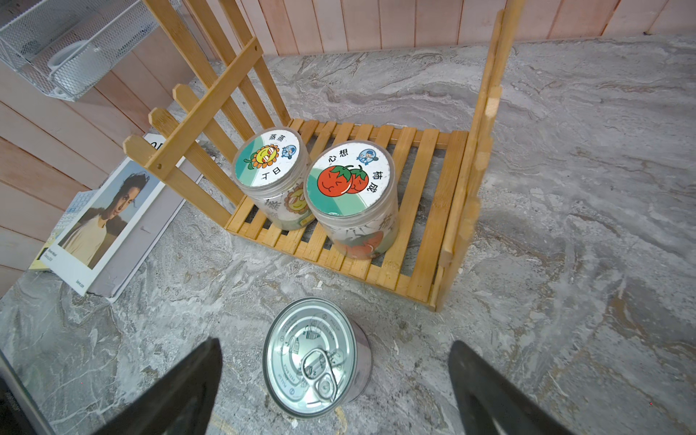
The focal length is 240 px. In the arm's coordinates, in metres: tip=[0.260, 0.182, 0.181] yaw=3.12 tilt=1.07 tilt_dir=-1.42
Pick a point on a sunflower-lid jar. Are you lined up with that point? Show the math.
Sunflower-lid jar: at (268, 158)
Spot straight below the gripper: (386, 372)
Error right in the image: about -0.092 m
Error up in the image: about 0.175 m
Image right, in the arm's axes = (cos(yaw), sin(yaw)) = (cos(3.12), sin(3.12)) = (-1.000, 0.022)
Image up, in the arm's axes = (-sin(yaw), cos(yaw)) = (-0.022, -1.000)
Move = error right * image right + error up * image up = -0.092 * (-1.000, 0.022) + 0.175 * (-0.022, -1.000) = (0.088, -0.177) m
New position = tip + move = (0.260, 0.182) + (0.088, -0.177) = (0.348, 0.005) m
Length of the move = sqrt(0.088^2 + (-0.177)^2) = 0.198 m
Lined up (within 0.02 m)? 0.198 >= 0.02, so no
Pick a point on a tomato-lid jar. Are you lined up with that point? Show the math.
Tomato-lid jar: at (348, 175)
Spot straight below the gripper: (386, 372)
Error right in the image: about -0.007 m
Error up in the image: about 0.137 m
Image right, in the arm's axes = (cos(yaw), sin(yaw)) = (cos(3.12), sin(3.12)) = (-1.000, 0.022)
Image up, in the arm's axes = (-sin(yaw), cos(yaw)) = (-0.022, -1.000)
Move = error right * image right + error up * image up = -0.007 * (-1.000, 0.022) + 0.137 * (-0.022, -1.000) = (0.004, -0.137) m
New position = tip + move = (0.260, 0.182) + (0.004, -0.137) = (0.264, 0.045) m
Length of the move = sqrt(0.004^2 + (-0.137)^2) = 0.137 m
Lined up (within 0.02 m)? 0.137 >= 0.02, so no
